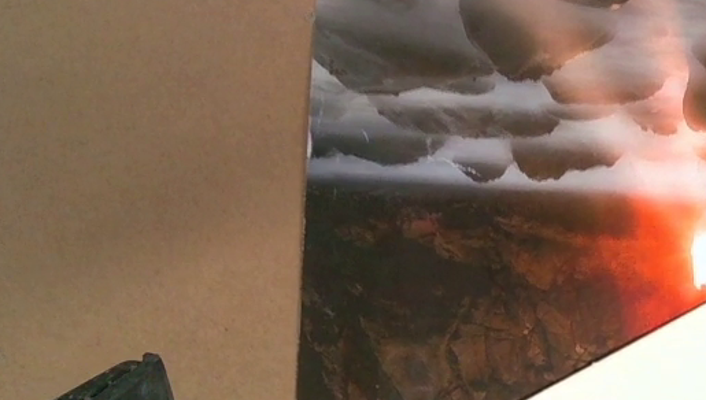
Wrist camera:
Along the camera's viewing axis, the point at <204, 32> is 0.21m out.
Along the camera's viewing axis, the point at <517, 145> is 0.21m out.
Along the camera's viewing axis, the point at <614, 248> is 0.20m out.
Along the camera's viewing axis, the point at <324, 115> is 0.21m out.
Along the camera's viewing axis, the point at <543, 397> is 0.19m out.
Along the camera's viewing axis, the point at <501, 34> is 0.21m out.
